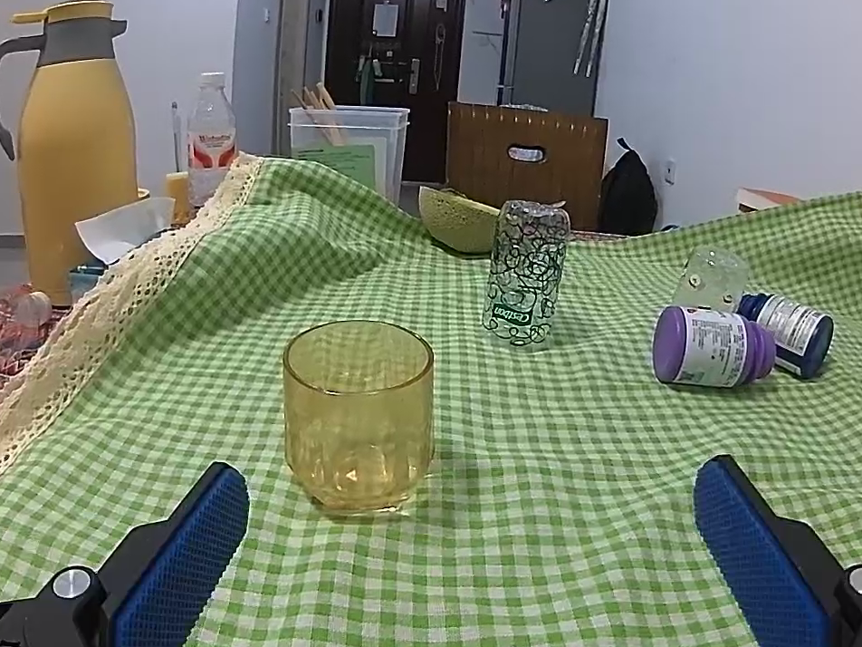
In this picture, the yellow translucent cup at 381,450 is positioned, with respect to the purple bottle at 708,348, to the left.
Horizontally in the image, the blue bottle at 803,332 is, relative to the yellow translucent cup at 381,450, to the right.
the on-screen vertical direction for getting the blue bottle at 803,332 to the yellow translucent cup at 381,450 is down
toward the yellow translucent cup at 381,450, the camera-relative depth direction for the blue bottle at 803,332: closer
